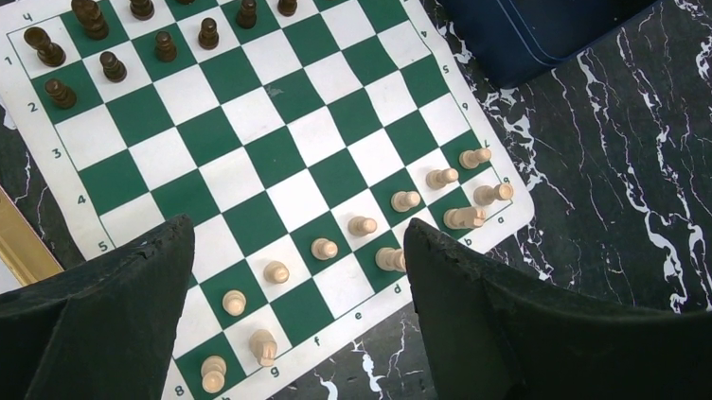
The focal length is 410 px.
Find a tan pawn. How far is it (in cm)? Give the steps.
Pixel: (488, 194)
Edges: (473, 196), (513, 192)
Apparent size = √((513 − 473)² + (196 − 192)²) = 40 px
Physical size ≈ 3.2 cm
Depth = focal length × physical size / apparent size = 410 × 3.2 / 40 = 32.8 cm
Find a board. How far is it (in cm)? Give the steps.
Pixel: (265, 135)
Edges: (71, 234), (437, 33)
Apparent size = √((437 − 71)² + (234 − 33)²) = 418 px
Physical size ≈ 33.4 cm
Depth = focal length × physical size / apparent size = 410 × 33.4 / 418 = 32.8 cm
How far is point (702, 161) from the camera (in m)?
0.409
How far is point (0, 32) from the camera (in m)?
0.286
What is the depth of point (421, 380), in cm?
31.4
